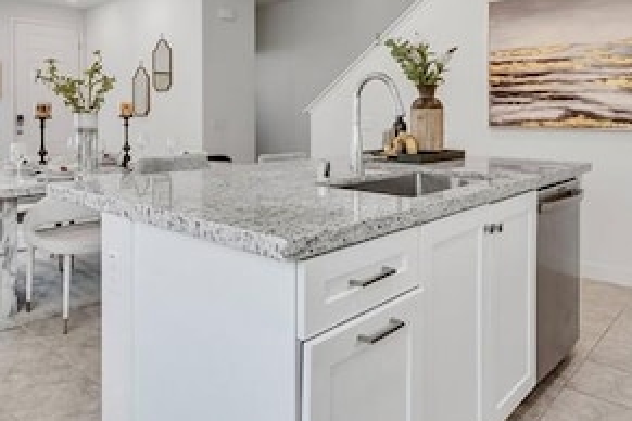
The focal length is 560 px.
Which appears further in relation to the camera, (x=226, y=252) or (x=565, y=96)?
(x=565, y=96)

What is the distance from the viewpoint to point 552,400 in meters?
2.39

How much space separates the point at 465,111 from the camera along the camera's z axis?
14.2 ft

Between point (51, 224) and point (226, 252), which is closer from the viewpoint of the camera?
point (226, 252)

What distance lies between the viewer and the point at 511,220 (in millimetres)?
1949

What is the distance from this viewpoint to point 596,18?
3.57 metres

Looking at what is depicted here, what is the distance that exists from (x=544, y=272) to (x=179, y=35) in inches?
204

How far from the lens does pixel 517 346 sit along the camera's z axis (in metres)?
2.11

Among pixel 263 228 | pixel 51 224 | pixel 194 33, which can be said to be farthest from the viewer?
pixel 194 33

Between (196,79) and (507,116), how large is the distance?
3445 mm

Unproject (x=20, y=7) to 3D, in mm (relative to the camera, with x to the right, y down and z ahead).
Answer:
(-4031, -2773, 7094)

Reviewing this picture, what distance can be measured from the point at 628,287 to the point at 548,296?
1.84 metres

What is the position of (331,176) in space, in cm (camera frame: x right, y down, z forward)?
(5, -14, 202)

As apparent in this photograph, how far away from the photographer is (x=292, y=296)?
1.14m

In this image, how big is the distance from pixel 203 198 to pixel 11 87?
7.01 meters

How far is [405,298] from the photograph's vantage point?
1427 millimetres

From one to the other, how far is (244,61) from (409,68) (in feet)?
13.1

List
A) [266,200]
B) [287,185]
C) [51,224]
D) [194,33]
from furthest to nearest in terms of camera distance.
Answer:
[194,33] > [51,224] > [287,185] > [266,200]

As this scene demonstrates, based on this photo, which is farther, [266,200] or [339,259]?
[266,200]

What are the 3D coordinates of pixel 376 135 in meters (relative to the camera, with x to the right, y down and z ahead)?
(0.52, -0.69, 4.89)

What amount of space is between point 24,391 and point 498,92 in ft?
11.3

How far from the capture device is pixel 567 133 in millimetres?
3901

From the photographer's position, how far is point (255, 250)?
1.16m
